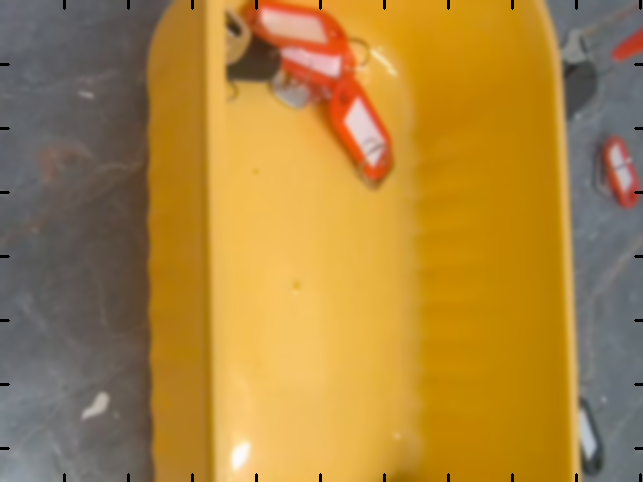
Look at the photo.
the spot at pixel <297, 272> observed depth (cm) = 24
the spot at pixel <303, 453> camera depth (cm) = 24
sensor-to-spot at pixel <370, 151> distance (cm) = 27
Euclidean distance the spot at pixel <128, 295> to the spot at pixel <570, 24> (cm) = 34
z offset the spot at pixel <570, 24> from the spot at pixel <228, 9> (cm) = 20
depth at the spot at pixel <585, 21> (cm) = 43
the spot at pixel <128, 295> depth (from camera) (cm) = 19
